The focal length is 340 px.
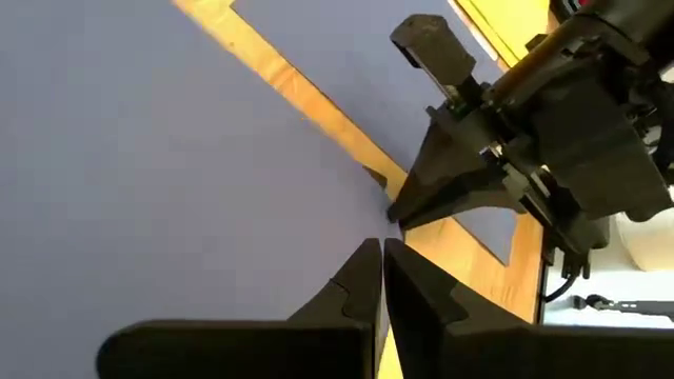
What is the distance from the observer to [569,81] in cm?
17.0

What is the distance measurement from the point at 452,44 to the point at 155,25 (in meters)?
0.166

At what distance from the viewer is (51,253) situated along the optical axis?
0.461 ft

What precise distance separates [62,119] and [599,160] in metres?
0.251

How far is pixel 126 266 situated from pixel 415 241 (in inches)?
7.67

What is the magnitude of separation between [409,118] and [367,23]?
9.3 cm

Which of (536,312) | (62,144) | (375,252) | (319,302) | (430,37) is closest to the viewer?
(319,302)

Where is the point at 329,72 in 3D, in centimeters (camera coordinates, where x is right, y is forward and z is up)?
(-0.8, 26.0, 9.3)

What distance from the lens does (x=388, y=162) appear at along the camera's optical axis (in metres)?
0.275

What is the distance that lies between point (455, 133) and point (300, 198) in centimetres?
10.2

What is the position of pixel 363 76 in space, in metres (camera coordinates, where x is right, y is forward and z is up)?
(0.020, 0.282, 0.097)

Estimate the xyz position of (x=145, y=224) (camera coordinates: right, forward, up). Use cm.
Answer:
(-9.4, 16.4, -1.5)

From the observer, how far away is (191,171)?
182 millimetres

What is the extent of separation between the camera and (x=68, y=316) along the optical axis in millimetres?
139

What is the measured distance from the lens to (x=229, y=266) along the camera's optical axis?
183mm

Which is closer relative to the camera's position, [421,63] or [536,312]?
[421,63]

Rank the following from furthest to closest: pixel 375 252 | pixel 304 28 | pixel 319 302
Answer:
pixel 304 28 > pixel 375 252 > pixel 319 302

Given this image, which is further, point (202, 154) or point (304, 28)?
point (304, 28)

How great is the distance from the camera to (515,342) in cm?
3.4

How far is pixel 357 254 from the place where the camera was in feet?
0.286

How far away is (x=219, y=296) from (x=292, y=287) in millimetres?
42

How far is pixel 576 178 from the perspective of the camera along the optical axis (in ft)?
0.552

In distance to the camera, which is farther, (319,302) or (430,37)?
(430,37)
